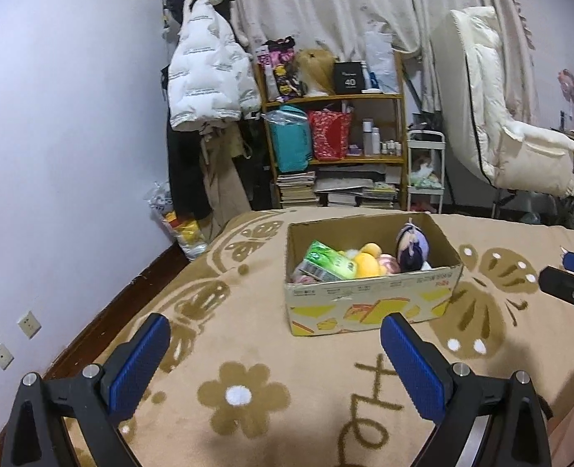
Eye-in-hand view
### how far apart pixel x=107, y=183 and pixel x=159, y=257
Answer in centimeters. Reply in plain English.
My estimate is 52.4 centimetres.

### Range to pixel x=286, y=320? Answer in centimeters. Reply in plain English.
That's 38.4 centimetres.

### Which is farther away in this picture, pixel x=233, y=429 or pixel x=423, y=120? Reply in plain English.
I think pixel x=423, y=120.

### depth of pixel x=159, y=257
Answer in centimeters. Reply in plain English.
Around 131.2 centimetres.

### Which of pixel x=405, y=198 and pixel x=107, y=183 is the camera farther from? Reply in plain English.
I'd go with pixel x=405, y=198.

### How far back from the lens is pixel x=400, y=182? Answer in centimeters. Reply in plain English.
About 125.1 centimetres from the camera.

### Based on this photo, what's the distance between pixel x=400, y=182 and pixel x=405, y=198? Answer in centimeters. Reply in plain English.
9.9 centimetres

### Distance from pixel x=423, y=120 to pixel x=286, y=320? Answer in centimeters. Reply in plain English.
roughly 113.9 centimetres

